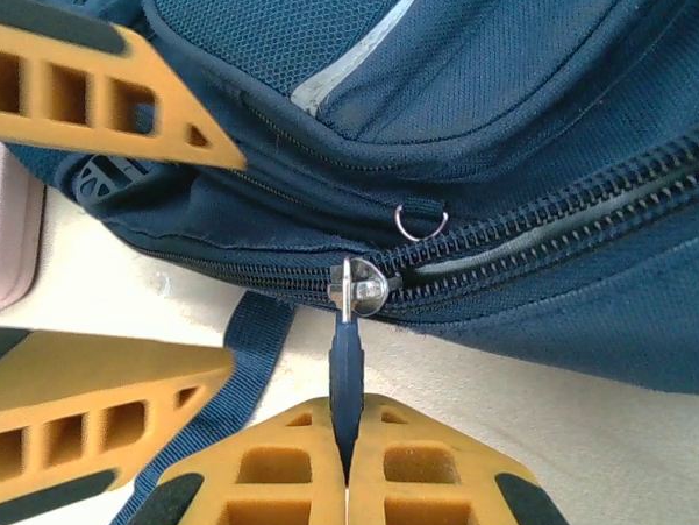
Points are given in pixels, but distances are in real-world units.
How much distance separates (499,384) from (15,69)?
134 millimetres

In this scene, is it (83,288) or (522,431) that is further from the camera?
(83,288)

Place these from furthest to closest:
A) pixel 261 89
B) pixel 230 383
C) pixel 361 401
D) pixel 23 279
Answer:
pixel 23 279, pixel 230 383, pixel 261 89, pixel 361 401

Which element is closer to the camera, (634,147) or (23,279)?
(634,147)

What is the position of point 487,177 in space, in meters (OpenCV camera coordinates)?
(0.033, -0.020, 0.107)

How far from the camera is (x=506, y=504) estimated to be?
2.25 inches

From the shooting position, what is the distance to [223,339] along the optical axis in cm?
18.0

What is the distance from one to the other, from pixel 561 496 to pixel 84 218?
0.832ft

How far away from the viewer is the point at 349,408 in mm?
78

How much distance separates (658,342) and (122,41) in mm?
114

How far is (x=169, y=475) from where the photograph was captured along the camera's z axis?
0.209ft

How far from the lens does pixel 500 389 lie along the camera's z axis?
13.5cm

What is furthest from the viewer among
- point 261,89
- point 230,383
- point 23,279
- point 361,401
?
point 23,279

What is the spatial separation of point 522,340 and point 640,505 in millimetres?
55

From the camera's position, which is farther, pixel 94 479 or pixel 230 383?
pixel 230 383

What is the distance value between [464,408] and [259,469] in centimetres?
8.2

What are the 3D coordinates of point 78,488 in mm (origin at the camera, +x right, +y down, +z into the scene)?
(-52, 43, 87)

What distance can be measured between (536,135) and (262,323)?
0.118 m

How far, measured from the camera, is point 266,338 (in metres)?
0.174

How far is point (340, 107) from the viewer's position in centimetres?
10.4

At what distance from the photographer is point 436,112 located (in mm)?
103

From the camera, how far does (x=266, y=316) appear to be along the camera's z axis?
0.578 feet

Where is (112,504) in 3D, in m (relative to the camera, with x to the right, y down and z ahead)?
(-0.094, 0.096, 0.181)
